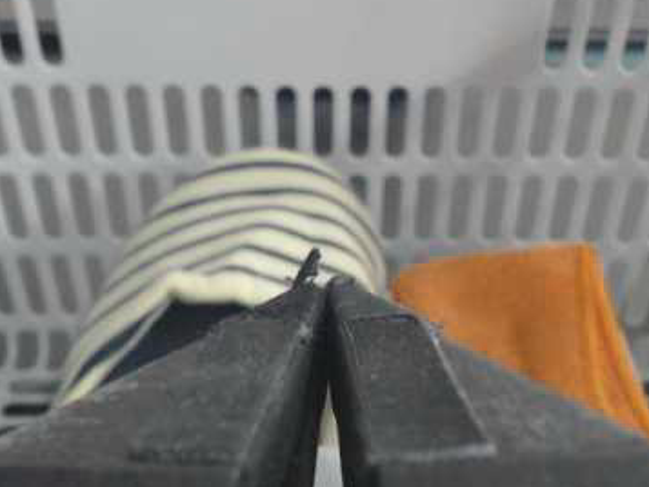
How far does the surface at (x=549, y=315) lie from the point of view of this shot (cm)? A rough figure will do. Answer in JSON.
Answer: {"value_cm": 42}
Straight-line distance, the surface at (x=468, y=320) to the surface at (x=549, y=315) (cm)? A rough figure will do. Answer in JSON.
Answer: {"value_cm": 3}
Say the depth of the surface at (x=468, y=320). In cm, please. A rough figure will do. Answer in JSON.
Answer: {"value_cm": 43}
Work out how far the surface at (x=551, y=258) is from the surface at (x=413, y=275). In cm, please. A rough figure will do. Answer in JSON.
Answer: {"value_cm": 5}
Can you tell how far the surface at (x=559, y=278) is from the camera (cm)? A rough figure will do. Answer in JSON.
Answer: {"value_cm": 43}
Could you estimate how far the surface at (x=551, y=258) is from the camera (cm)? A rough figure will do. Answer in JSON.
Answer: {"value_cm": 44}
